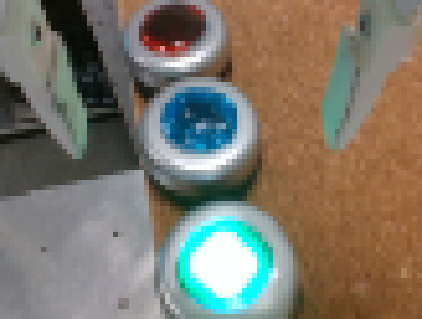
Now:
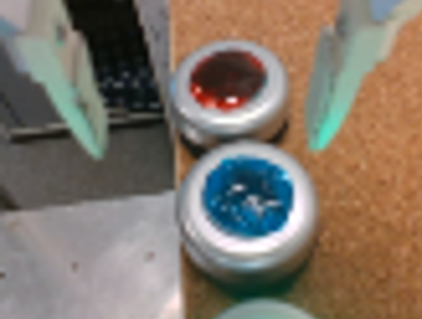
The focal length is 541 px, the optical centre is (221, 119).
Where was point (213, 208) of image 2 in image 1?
[171, 134]
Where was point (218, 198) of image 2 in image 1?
[174, 126]
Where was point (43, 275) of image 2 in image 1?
[13, 260]
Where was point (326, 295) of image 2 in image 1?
[274, 201]
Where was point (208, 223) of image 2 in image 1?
[168, 147]
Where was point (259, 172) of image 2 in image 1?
[207, 100]
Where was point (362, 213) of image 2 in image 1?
[300, 134]
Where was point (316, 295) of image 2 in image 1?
[265, 202]
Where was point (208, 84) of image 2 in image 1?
[156, 34]
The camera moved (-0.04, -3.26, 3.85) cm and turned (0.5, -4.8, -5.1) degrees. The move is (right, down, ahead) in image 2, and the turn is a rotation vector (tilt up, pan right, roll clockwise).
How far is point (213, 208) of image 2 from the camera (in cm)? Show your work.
Match in image 1: (171, 134)
Lens distortion: small
Corrected for the turn = (171, 134) rotated by (-0.5, 4.8, 5.1) degrees = (215, 136)
Shift in y = 136 - 208 = -72 px
Pixels from centre = 136 - 119 = 17 px
Depth = (focal length * move down - pixels from centre * move ahead) / shift = (541 * (-3.26) - 17 * 3.85) / (-72) = (-1763.66 - 65.45) / (-72) = -1829.11 / (-72) = 25.4 cm
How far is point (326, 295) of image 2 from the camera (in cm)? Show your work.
Match in image 1: (274, 201)
Lens distortion: small
Corrected for the turn = (274, 201) rotated by (-0.5, 4.8, 5.1) degrees = (312, 213)
Shift in y = 213 - 295 = -82 px
Pixels from centre = 213 - 119 = 94 px
Depth = (focal length * move down - pixels from centre * move ahead) / shift = (541 * (-3.26) - 94 * 3.85) / (-82) = (-1763.66 - 361.9) / (-82) = -2125.56 / (-82) = 25.9 cm
